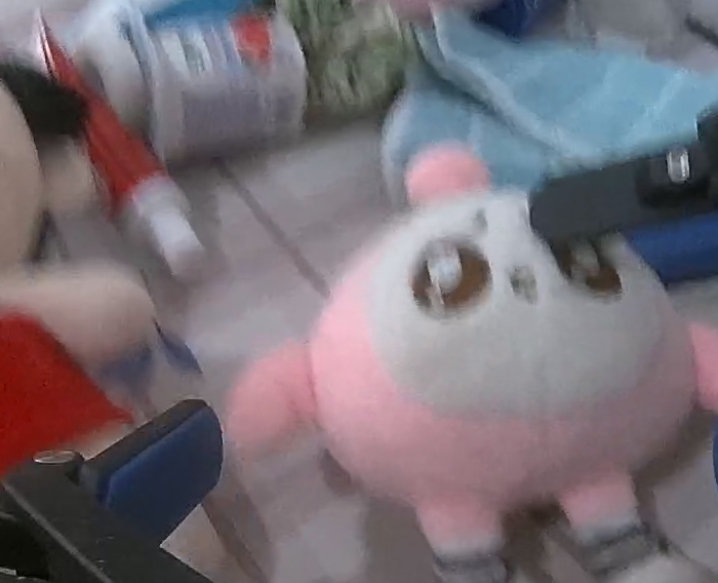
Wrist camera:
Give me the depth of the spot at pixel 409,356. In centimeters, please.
15.8cm
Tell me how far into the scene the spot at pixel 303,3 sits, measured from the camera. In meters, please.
0.264m
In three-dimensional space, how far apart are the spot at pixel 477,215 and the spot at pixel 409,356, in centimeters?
3.5cm
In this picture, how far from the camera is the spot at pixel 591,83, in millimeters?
260mm
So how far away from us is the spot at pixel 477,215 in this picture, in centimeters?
16.7cm
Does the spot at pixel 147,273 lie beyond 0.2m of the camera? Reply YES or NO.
YES
